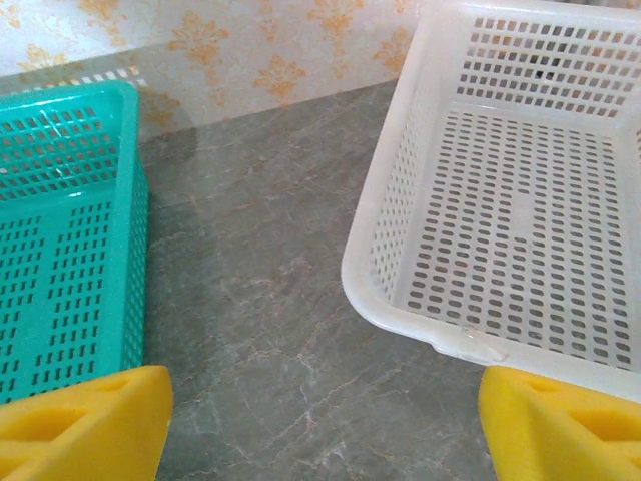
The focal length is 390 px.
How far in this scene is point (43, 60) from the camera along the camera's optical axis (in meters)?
0.363

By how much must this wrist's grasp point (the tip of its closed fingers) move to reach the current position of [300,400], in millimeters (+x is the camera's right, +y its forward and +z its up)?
(-18, 204, -89)

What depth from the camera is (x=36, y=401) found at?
0.238 feet

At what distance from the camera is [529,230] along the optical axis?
1.161 feet

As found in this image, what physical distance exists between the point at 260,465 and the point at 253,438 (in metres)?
0.019

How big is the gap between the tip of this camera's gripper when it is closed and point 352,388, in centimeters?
22.2

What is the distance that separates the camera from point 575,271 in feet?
1.105

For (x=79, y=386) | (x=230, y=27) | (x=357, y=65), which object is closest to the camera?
(x=79, y=386)

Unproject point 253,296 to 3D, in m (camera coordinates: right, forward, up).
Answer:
(-0.062, 0.344, -0.052)

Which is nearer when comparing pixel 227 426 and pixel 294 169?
pixel 227 426

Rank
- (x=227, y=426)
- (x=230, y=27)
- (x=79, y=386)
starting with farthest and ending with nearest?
(x=230, y=27)
(x=227, y=426)
(x=79, y=386)

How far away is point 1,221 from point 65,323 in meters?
0.153

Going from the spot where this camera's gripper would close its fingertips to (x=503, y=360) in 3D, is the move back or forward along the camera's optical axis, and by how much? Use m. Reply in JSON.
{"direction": "forward", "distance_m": 0.107}

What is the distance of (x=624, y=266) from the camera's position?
33.5 cm

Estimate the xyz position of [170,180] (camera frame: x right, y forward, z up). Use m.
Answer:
(-0.166, 0.421, 0.061)

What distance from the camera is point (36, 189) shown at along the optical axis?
0.400 m

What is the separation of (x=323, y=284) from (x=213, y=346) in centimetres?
10.5

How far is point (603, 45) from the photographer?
1.201 ft

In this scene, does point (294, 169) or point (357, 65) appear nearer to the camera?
point (294, 169)

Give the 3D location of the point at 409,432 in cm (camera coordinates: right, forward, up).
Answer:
(6.1, 28.1, -14.1)

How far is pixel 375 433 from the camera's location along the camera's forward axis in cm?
28.2

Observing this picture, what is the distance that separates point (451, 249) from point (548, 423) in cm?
29.1

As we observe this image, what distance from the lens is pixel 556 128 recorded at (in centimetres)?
42.0

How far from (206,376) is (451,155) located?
312 mm

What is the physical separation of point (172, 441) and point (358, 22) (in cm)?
42.8

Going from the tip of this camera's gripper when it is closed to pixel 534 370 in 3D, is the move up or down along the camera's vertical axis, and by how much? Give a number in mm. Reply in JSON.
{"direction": "down", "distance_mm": 33}

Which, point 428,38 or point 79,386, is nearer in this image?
point 79,386
